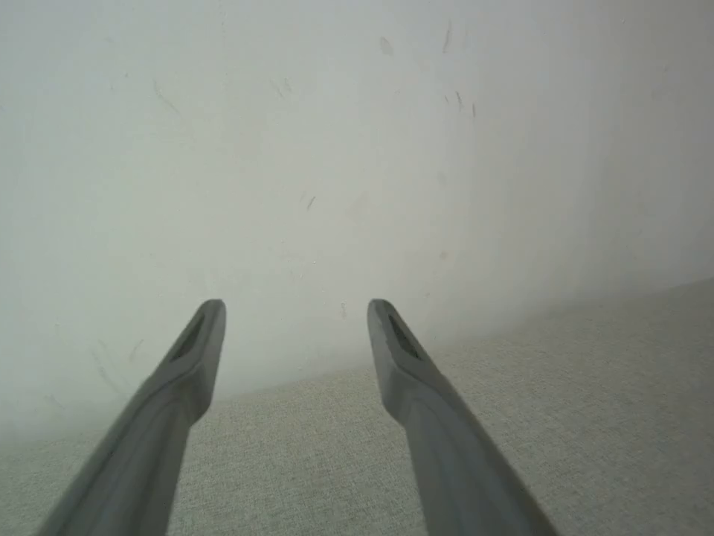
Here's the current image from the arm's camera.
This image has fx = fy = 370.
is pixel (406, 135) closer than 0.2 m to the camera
no
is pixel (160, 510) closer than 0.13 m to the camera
yes
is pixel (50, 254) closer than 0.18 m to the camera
no
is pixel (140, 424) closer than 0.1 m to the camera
yes
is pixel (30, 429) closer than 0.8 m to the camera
yes
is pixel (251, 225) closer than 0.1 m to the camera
no
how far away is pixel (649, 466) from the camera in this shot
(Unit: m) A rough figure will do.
The depth is 0.21 m.
